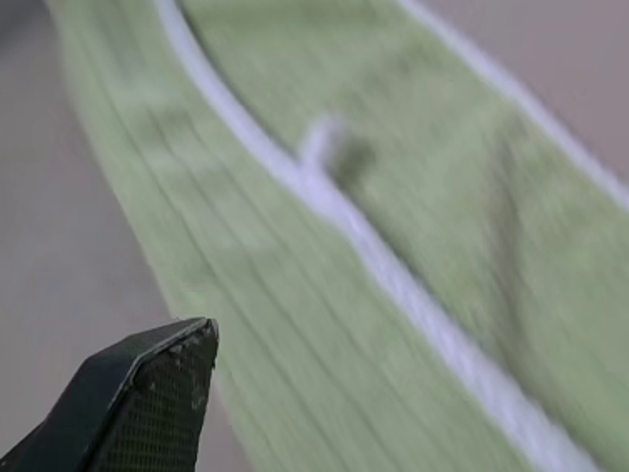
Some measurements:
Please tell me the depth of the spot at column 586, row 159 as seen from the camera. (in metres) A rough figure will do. 0.22
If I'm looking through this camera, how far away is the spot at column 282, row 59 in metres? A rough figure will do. 0.31
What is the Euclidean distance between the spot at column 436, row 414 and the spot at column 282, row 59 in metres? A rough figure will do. 0.19
